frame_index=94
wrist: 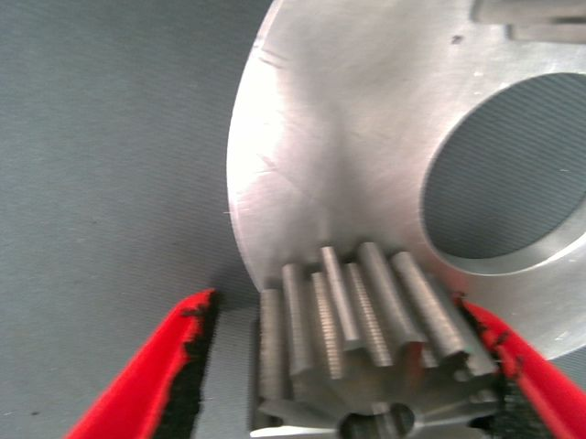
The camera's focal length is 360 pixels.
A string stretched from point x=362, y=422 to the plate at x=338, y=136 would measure 0.06 m.
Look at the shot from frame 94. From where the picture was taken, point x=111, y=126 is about 0.07 m away.
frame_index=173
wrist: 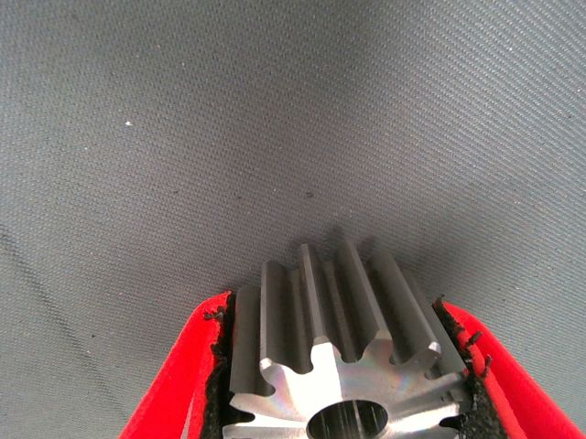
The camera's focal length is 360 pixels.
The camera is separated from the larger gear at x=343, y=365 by 0.07 m.
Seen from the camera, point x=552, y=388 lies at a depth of 0.15 m.
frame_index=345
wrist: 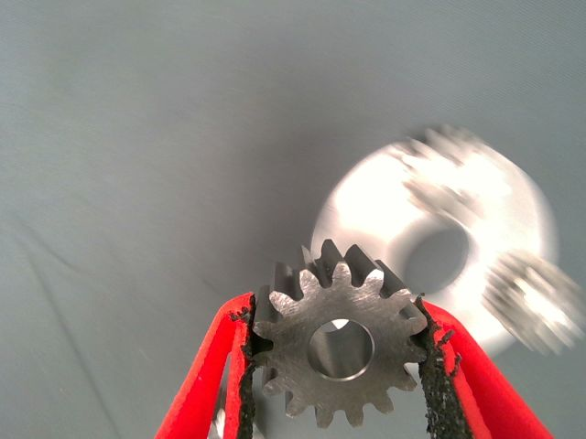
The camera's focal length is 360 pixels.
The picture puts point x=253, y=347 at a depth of 0.08 m.
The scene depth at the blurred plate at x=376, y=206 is 0.19 m.
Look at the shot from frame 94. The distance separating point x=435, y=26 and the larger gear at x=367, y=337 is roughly 0.06 m.
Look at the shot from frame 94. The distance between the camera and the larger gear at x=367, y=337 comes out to 0.07 m.
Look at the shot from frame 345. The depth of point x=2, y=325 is 0.20 m.
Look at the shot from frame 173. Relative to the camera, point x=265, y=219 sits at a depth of 0.09 m.
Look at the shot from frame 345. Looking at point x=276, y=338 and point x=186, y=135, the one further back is point x=186, y=135.
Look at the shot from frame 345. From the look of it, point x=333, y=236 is 0.20 m from the camera.
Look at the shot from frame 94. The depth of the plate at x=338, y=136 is 0.08 m.
